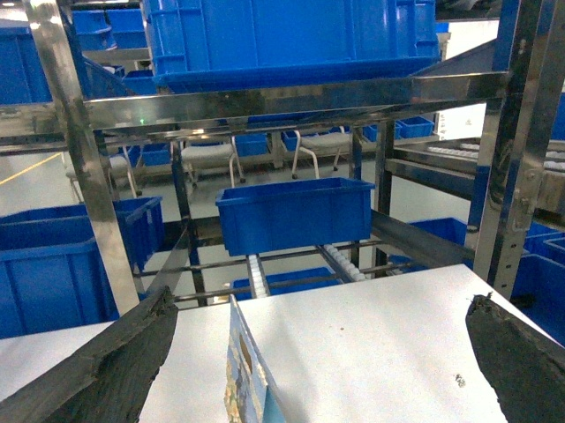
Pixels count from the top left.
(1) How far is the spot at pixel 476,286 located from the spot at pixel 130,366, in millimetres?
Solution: 652 mm.
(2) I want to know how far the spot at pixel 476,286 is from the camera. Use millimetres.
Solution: 614 mm.
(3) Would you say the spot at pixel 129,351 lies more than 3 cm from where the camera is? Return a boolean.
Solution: True
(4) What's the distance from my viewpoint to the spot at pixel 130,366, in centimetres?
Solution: 7.6 cm.
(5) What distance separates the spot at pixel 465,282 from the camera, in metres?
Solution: 0.630 m.
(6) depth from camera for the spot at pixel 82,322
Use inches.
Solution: 25.5 in.
